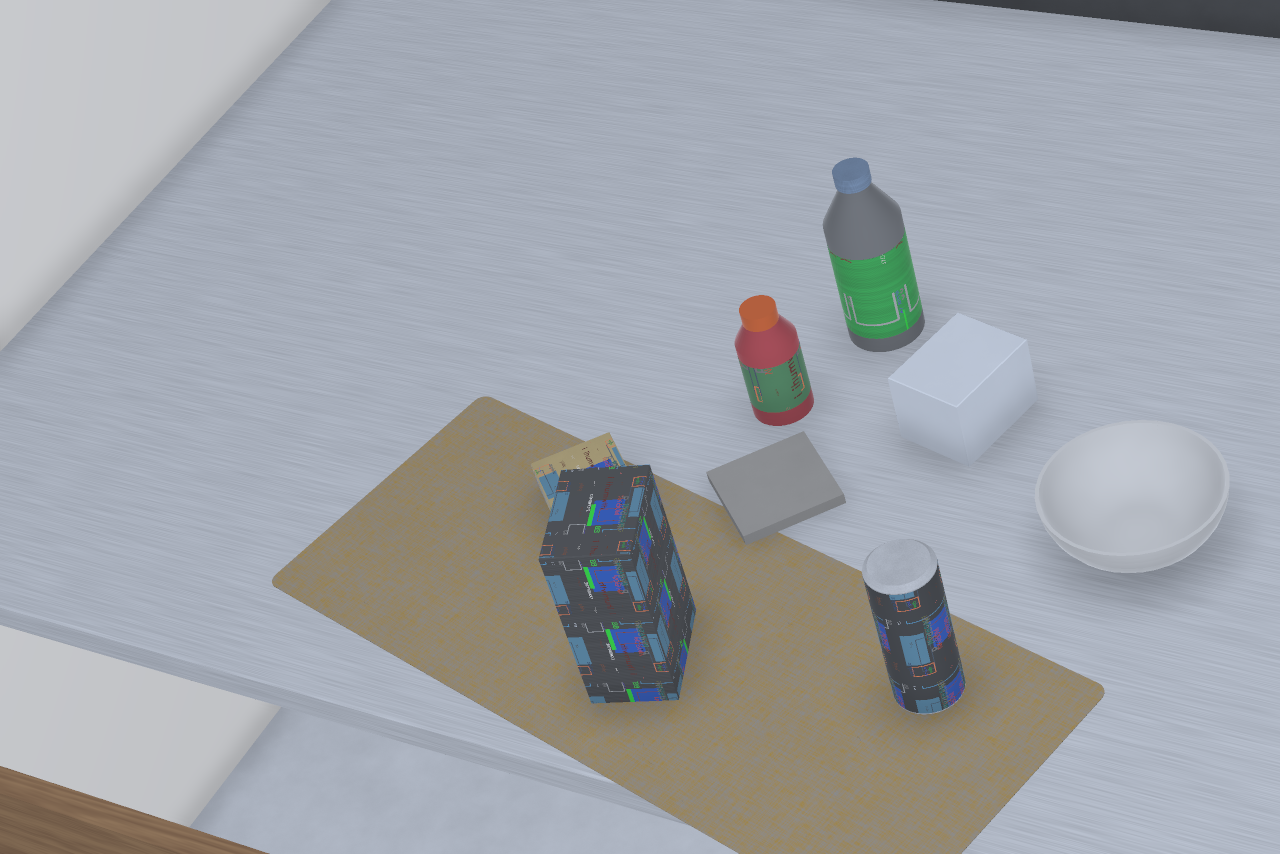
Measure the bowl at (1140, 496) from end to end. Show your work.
True span ≈ 14.1 cm
Opposite edges: (1035, 496), (1228, 496)
Span in the image = 1228 - 1035 = 193 px
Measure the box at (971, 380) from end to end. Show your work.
True span ≈ 11.9 cm
Opposite edges: (909, 440), (1017, 336)
Span in the image = √((1017 - 909)² + (440 - 336)²) = 150 px
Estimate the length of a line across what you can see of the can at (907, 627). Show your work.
True span ≈ 5.2 cm
Opposite edges: (878, 635), (950, 617)
Span in the image = √((950 - 878)² + (635 - 617)²) = 74 px
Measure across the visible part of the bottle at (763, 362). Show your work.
True span ≈ 5.1 cm
Opposite edges: (741, 368), (801, 352)
Span in the image = √((801 - 741)² + (368 - 352)²) = 62 px
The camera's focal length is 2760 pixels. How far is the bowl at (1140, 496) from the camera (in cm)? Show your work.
Distance = focal length · true span / span in the image = 2760 · 14.1 / 193 = 201.6 cm
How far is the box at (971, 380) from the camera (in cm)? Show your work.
Distance = focal length · true span / span in the image = 2760 · 11.9 / 150 = 219.0 cm
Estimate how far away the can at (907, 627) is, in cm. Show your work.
Distance = focal length · true span / span in the image = 2760 · 5.2 / 74 = 193.9 cm
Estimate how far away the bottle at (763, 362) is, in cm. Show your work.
Distance = focal length · true span / span in the image = 2760 · 5.1 / 62 = 227.0 cm
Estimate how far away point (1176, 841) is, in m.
1.85
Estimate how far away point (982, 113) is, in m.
2.50
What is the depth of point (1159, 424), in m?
2.08
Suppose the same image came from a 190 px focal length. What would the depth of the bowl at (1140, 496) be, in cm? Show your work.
Distance = focal length · true span / span in the image = 190 · 14.1 / 193 = 13.9 cm
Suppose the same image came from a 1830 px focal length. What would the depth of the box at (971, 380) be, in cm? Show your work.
Distance = focal length · true span / span in the image = 1830 · 11.9 / 150 = 145.2 cm
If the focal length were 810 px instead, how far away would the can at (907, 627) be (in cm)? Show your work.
Distance = focal length · true span / span in the image = 810 · 5.2 / 74 = 56.9 cm
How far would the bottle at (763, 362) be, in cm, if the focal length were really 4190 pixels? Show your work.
Distance = focal length · true span / span in the image = 4190 · 5.1 / 62 = 344.7 cm
